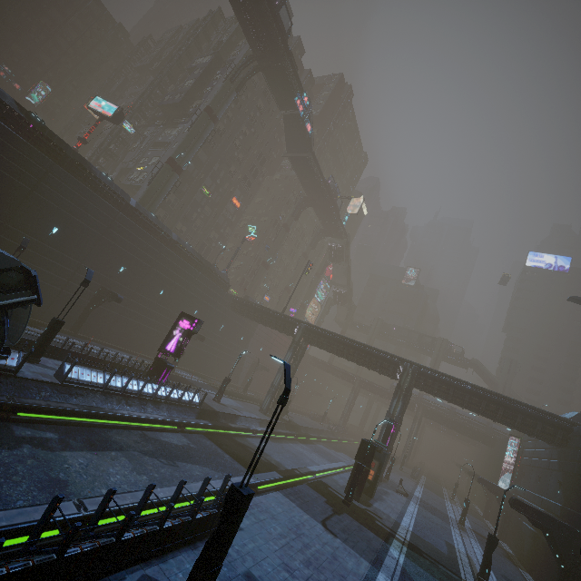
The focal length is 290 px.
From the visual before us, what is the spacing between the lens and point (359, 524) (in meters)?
16.0

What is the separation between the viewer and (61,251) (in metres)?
25.7

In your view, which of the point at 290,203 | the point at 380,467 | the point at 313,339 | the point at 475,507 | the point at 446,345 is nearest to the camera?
the point at 380,467

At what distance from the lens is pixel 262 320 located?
40.8 metres

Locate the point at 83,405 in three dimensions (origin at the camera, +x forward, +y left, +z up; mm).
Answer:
(14375, 10265, -5683)

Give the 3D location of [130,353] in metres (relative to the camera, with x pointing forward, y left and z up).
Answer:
(30.91, 17.05, -6.71)

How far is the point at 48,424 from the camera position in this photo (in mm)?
12727

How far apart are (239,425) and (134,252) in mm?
20365

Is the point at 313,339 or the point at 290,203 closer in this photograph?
the point at 313,339

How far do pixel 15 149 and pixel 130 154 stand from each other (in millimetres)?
28492

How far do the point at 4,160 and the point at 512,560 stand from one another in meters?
52.1

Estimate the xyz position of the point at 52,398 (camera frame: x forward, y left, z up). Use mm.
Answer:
(14062, 11536, -5251)

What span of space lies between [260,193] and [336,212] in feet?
68.0

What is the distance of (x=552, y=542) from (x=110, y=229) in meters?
41.3

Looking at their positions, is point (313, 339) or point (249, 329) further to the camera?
point (249, 329)

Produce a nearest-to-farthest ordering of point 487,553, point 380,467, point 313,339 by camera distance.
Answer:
point 487,553 < point 380,467 < point 313,339

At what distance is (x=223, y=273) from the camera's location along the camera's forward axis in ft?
141

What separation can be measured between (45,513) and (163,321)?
31598mm

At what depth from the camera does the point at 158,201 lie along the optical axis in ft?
117

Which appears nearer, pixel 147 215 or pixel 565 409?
pixel 147 215

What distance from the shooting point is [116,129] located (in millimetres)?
48719

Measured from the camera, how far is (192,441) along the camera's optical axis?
19.0 m

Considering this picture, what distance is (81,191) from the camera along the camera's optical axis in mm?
25375
